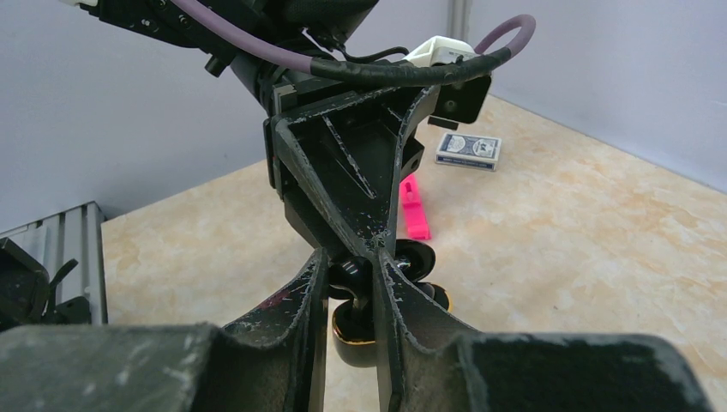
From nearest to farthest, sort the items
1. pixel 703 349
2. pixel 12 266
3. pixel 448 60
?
1. pixel 448 60
2. pixel 12 266
3. pixel 703 349

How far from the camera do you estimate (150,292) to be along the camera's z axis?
0.429 meters

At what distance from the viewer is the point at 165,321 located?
39.7cm

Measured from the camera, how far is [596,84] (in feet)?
1.879

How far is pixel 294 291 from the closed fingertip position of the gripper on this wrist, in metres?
0.052

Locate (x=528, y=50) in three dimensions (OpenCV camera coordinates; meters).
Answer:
(0.290, -0.278, 0.647)

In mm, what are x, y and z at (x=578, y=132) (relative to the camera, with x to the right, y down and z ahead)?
(349, -123, 598)

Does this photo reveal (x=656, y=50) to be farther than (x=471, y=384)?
Yes

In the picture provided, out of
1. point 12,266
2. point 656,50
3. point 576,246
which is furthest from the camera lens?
point 656,50

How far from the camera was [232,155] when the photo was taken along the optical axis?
25.87 inches

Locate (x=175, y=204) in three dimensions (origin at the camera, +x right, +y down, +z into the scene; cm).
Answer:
(-28.3, -0.6, 55.3)

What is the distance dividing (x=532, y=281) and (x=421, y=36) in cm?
54.1

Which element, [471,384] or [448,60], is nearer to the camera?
[471,384]

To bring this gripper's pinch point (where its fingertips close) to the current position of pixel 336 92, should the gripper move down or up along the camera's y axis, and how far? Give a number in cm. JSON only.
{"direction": "up", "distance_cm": 8.2}

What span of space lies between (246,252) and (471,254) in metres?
0.274

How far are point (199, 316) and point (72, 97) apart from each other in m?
0.356

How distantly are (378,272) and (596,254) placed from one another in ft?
1.273

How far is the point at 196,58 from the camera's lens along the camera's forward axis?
54.6 centimetres

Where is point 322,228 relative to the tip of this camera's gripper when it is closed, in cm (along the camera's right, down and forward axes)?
(-1.7, -1.0, 4.2)

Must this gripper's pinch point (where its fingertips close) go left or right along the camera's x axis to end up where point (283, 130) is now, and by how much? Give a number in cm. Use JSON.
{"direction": "left", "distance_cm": 3.3}

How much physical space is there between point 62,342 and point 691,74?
648 millimetres

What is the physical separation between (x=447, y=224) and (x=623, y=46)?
0.366 metres

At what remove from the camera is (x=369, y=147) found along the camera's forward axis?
0.612 feet

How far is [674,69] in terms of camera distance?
48.0 cm

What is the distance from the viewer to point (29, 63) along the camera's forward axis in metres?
0.454

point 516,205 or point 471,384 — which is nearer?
point 471,384

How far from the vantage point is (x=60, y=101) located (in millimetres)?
490
